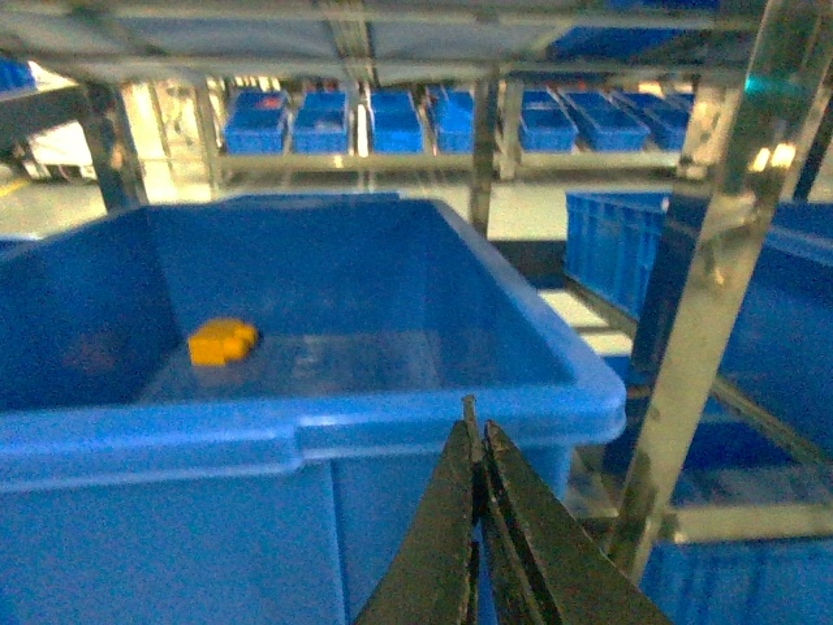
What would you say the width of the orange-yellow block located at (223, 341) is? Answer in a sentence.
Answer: The span of the orange-yellow block located at (223, 341) from edge to edge is 7.6 cm.
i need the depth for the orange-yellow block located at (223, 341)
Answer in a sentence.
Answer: The orange-yellow block located at (223, 341) has a depth from the camera of 57.7 cm.
